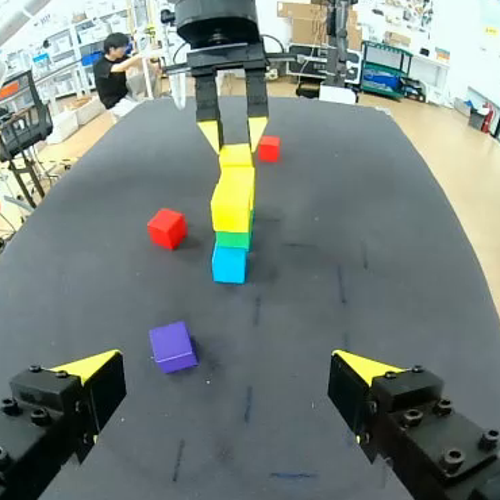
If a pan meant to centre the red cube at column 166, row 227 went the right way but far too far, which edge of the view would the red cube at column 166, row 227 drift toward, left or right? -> right
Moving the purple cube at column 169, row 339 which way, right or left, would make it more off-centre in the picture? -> left
